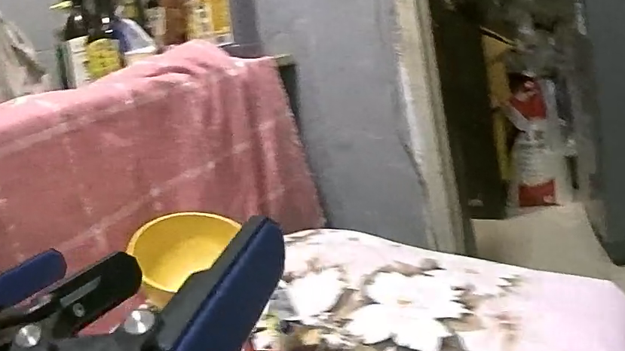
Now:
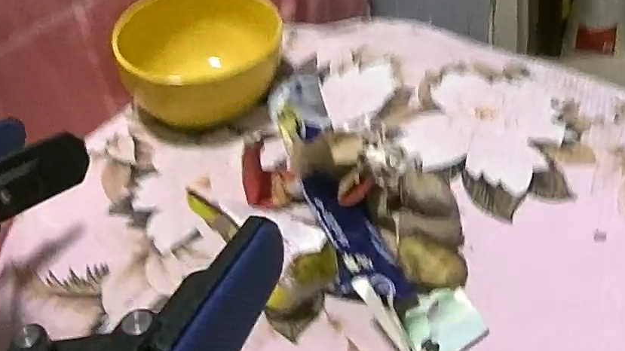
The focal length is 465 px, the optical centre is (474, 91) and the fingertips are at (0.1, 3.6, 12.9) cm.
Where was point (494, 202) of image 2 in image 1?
out of view
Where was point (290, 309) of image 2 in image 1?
out of view
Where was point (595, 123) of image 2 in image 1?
[486, 298]
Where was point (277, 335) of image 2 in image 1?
out of view
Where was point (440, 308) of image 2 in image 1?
out of view
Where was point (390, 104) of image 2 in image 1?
[339, 301]
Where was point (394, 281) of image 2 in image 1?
out of view
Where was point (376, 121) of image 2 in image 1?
[331, 315]
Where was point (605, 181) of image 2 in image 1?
[492, 340]
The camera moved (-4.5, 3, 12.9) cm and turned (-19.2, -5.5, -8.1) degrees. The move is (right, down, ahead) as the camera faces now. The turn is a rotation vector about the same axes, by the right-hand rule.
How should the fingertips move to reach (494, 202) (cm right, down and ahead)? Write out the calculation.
Match in image 1: out of view, so can't triangulate
Estimated depth ≈ 24.7 cm
Right of the camera = (x - centre x) * depth / focal length = (494 - 474) * 24.7 / 465 = 1.1 cm
Down from the camera = (y - centre y) * depth / focal length = (202 - 91) * 24.7 / 465 = 5.9 cm
From the fingertips = (right, down, depth) - fingertips = (1.1, 5.9, 24.7) - (0.1, 3.6, 12.9) = (1.0, 2.3, 11.8) cm
Between the fingers? no
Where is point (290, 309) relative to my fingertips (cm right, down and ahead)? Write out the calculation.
Match in image 1: out of view, so can't triangulate
Estimated depth ≈ 18.0 cm
Right of the camera ≈ -8.3 cm
Down from the camera ≈ 9.8 cm
From the fingertips = (right, down, depth) - fingertips = (-8.3, 9.8, 18.0) - (0.1, 3.6, 12.9) = (-8.4, 6.2, 5.1) cm
Between the fingers? no
